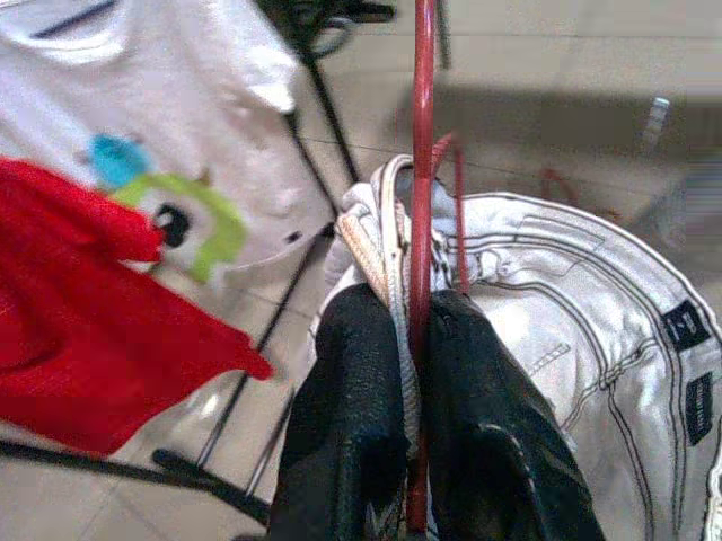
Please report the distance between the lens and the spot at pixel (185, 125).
68.3 centimetres, roughly.
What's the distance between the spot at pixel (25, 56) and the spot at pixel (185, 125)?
Estimated: 19.8 centimetres.
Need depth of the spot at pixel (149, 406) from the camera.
I'd estimate 74.6 centimetres.
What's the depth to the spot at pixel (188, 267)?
About 85.2 centimetres from the camera.
